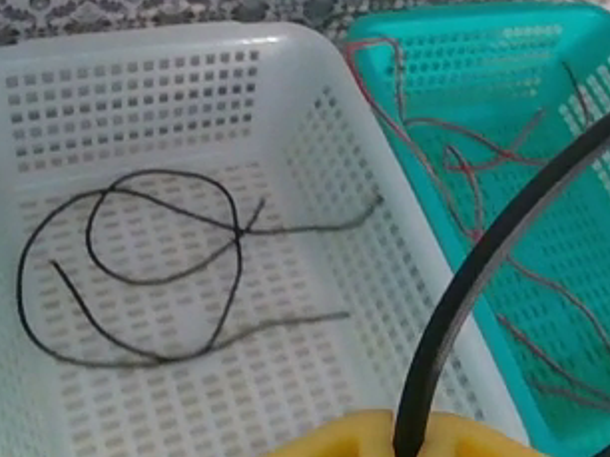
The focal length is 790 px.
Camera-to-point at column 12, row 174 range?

21 inches.

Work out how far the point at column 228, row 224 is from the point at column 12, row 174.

6 inches.

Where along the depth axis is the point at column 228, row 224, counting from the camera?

22 inches.

